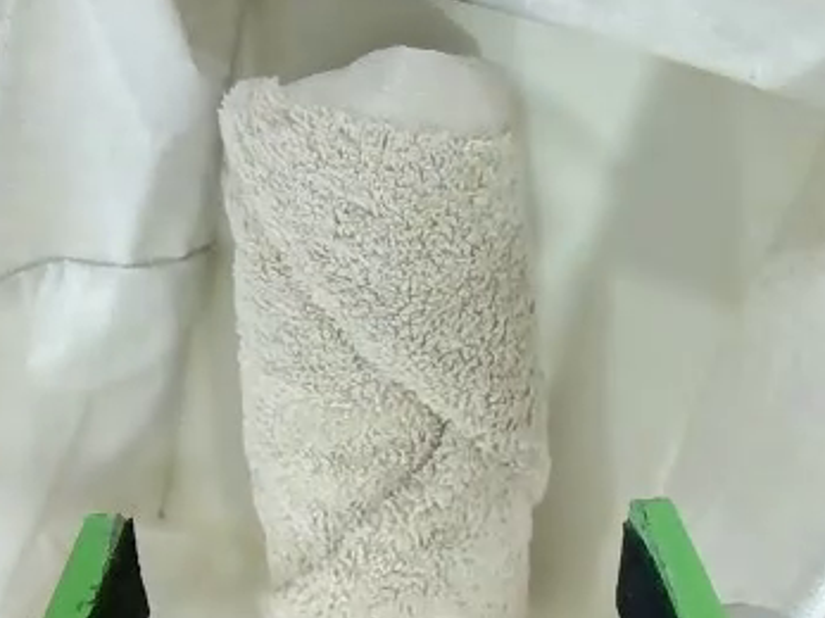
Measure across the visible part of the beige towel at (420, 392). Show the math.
True size ~ 8.6 cm
Edge pixels: (242, 407), (541, 383)
Size in the image = sqrt((541 - 242)**2 + (407 - 383)**2) = 300 px
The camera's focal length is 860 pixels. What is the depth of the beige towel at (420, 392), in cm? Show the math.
Distance from the camera = focal length * true size / size in the image = 860 * 8.6 / 300 = 24.7 cm
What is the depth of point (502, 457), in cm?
23.6
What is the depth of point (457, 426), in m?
0.231
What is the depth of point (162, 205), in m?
0.275
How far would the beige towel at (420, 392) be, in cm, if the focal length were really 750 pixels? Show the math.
Distance from the camera = focal length * true size / size in the image = 750 * 8.6 / 300 = 21.5 cm
